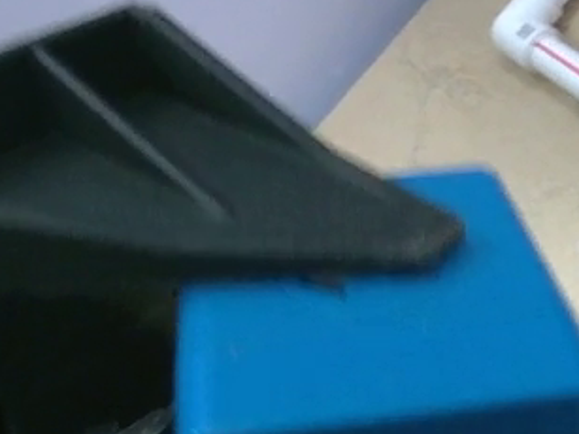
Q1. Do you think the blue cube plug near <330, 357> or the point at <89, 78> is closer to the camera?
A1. the blue cube plug near <330, 357>

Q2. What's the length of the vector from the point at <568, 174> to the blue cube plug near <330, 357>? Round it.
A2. 45 cm

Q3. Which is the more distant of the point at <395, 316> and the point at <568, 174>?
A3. the point at <568, 174>

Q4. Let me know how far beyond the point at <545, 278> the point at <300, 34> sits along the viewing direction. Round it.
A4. 57 cm

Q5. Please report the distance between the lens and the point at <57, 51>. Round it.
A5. 15 cm

